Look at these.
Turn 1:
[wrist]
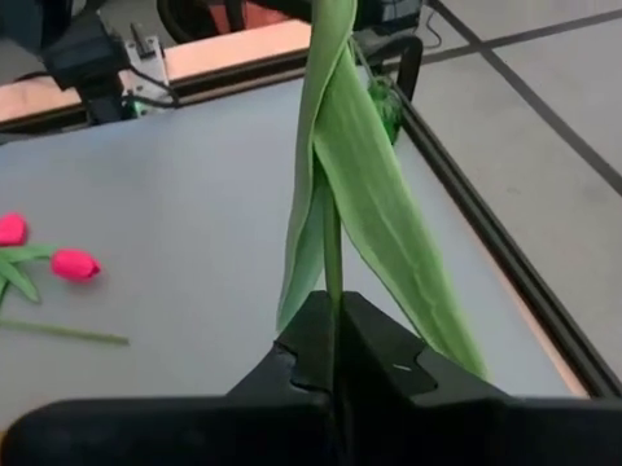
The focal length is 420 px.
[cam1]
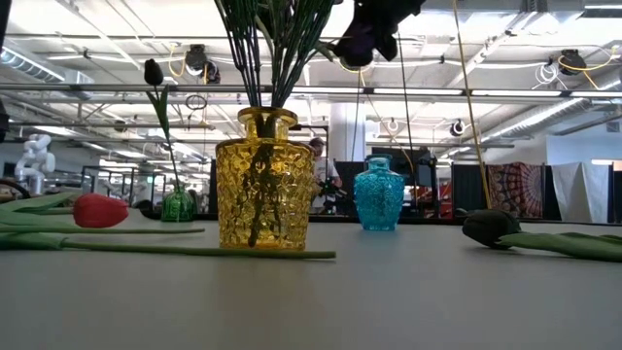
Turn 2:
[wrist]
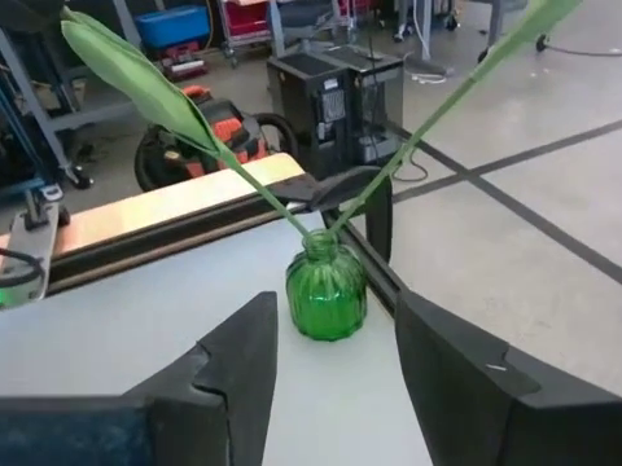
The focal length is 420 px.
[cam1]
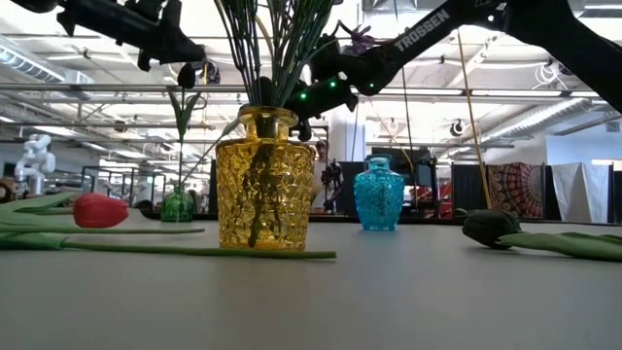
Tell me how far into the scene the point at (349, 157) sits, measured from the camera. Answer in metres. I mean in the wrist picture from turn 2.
approximately 2.12 meters
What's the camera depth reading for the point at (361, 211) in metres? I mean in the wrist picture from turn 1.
approximately 0.11 meters
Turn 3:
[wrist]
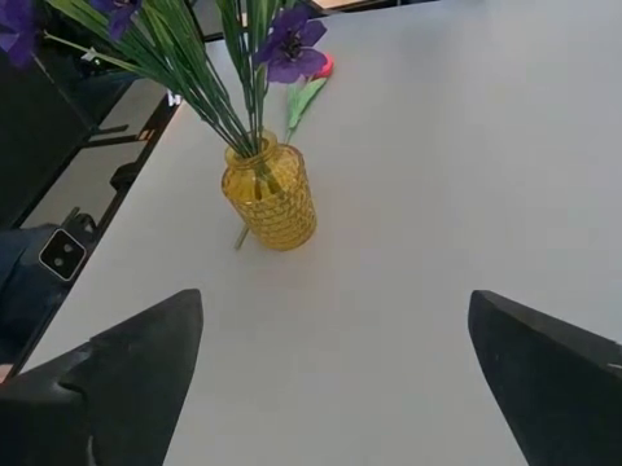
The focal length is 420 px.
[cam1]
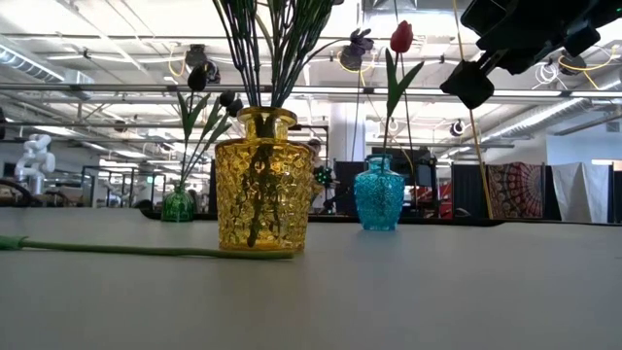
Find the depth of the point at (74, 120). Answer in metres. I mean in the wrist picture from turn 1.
approximately 0.57 meters
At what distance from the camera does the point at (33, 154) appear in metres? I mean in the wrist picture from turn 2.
approximately 2.16 meters
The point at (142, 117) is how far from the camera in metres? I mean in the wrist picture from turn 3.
approximately 2.51 meters
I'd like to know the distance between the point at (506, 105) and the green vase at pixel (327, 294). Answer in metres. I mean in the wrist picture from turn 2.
approximately 2.78 meters
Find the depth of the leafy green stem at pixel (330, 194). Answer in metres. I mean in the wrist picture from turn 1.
approximately 0.12 meters
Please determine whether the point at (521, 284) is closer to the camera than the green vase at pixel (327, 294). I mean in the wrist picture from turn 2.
nope
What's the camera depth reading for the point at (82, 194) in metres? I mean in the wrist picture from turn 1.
approximately 0.49 meters
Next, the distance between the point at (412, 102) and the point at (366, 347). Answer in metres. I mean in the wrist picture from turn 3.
approximately 0.30 meters
